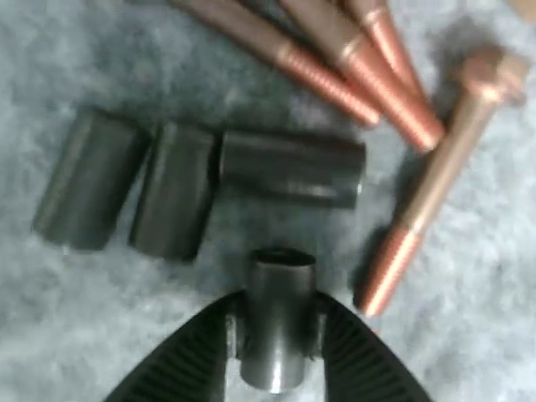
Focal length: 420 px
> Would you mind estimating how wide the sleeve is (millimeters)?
around 18mm
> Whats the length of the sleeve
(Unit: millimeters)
around 37mm
